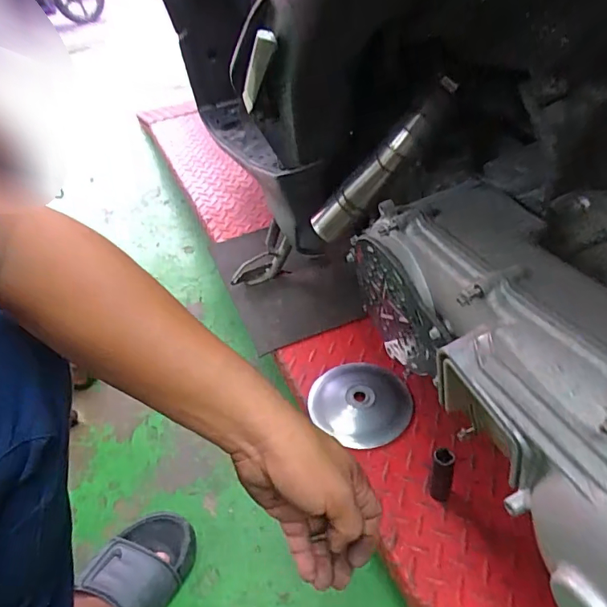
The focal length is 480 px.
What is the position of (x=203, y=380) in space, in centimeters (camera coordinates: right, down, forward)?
(-7.0, 5.3, 33.8)

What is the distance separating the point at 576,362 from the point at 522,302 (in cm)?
5.9

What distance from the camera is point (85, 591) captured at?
577 millimetres

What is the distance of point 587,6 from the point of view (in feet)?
1.058

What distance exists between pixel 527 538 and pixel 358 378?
0.268m

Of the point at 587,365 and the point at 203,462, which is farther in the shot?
the point at 203,462

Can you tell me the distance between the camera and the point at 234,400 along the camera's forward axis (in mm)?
344

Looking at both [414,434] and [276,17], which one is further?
[414,434]

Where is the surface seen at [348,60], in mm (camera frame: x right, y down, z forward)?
(36, -190, 380)

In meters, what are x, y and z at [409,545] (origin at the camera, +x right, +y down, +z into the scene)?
(0.112, 0.255, 0.510)

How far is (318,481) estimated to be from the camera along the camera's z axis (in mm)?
341

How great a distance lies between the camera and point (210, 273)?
1148mm

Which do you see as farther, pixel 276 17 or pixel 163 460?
pixel 163 460

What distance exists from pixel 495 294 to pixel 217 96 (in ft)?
2.844

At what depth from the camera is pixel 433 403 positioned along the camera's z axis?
2.074ft

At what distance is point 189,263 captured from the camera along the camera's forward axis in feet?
4.038

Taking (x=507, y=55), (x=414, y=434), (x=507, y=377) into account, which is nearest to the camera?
(x=507, y=377)

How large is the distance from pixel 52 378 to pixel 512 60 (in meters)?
0.496

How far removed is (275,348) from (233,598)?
341 millimetres

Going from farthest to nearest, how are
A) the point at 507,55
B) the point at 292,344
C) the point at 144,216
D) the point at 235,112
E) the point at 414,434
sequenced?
1. the point at 144,216
2. the point at 235,112
3. the point at 292,344
4. the point at 414,434
5. the point at 507,55

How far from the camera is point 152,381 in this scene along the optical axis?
1.114 feet

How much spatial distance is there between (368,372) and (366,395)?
42 millimetres

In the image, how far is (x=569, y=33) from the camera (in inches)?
12.98
